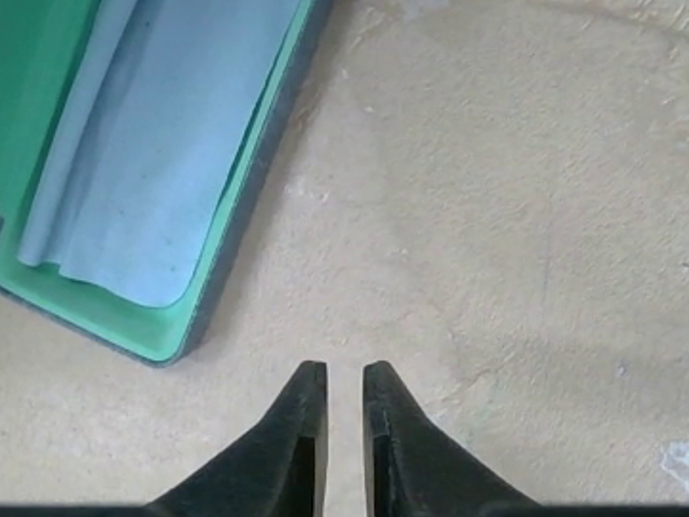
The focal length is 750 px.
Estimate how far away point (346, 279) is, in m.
0.216
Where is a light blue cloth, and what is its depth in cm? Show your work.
Location: (144, 149)
Edges: (95, 23), (261, 91)
Size in the image = sqrt((261 - 95)**2 + (91 - 23)**2) = 179 px
Real size ~ 4.8 cm
Depth = focal length * real size / size in the image = 750 * 4.8 / 179 = 20.1 cm
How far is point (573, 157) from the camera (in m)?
0.201
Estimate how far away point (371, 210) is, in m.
0.212
